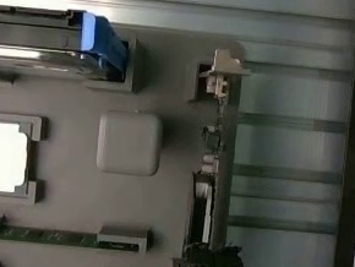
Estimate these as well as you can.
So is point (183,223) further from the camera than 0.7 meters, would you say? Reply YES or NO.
NO.

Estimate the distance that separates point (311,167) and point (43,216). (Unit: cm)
Approx. 20.7 centimeters.

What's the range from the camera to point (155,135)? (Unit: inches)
Approx. 8.8 inches.

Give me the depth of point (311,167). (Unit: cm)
Approx. 37.0 centimeters.

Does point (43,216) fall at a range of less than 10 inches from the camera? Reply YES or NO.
NO.

